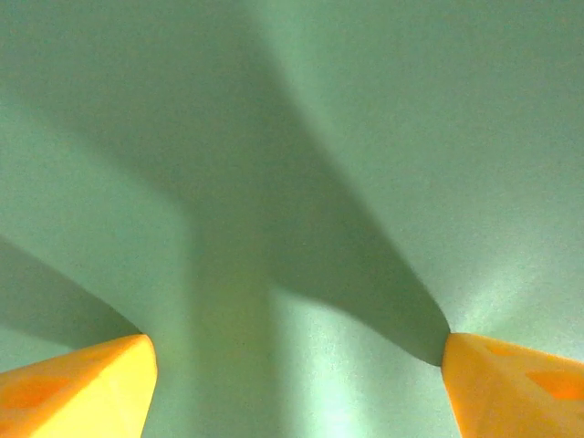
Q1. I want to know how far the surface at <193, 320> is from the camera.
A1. 0.091 meters

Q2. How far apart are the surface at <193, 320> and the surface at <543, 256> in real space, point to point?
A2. 0.086 meters

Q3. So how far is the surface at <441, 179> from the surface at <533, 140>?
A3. 0.020 meters

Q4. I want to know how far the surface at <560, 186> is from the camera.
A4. 0.077 meters

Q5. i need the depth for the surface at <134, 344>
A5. 0.084 meters

